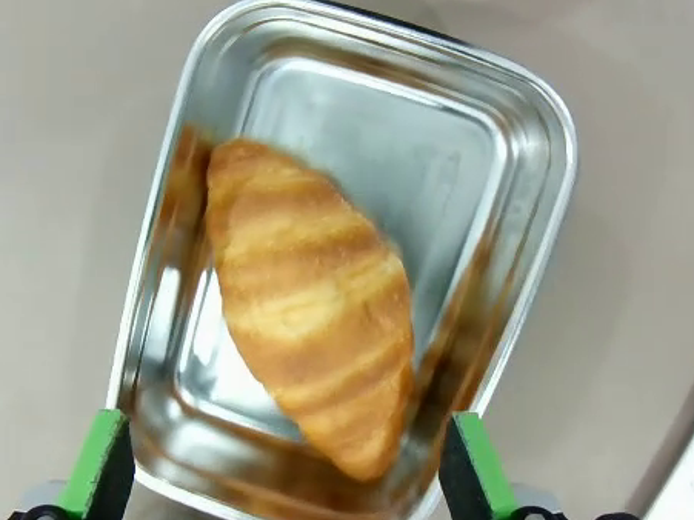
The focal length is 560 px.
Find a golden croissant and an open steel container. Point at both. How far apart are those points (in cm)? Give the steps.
Golden croissant: pixel (308, 306), depth ≈ 18.3 cm
Open steel container: pixel (539, 122), depth ≈ 16.6 cm
Gap across the image ≈ 9.6 cm
Depth gap = 18.3 - 16.6 = 1.7 cm
Total distance = sqrt(gap across the image^2 + depth gap^2) = sqrt(9.6^2 + 1.7^2) = 9.7 cm
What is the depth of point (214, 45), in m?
0.165
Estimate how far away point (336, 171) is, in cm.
21.7
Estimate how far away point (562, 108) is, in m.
0.150
